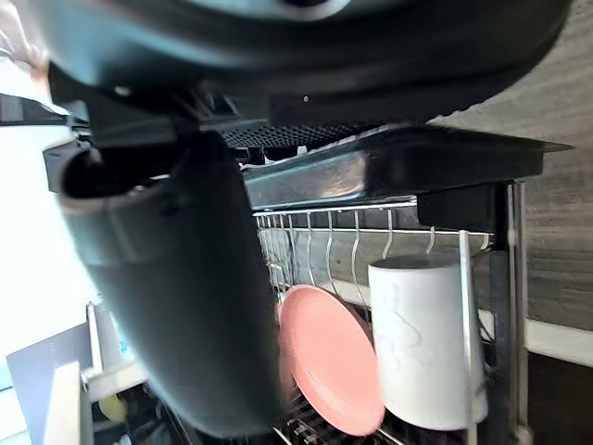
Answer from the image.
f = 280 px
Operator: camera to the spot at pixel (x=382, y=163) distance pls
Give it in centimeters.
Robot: about 9.1 centimeters
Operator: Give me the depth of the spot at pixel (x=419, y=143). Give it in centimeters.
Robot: about 9.4 centimeters
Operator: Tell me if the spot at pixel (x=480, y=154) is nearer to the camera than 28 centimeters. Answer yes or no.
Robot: yes
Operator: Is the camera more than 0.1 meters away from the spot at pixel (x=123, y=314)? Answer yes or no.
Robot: no
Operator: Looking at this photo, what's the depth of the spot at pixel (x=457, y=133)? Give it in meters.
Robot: about 0.104 meters
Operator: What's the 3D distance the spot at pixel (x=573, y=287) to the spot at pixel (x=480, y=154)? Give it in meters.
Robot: about 0.569 meters
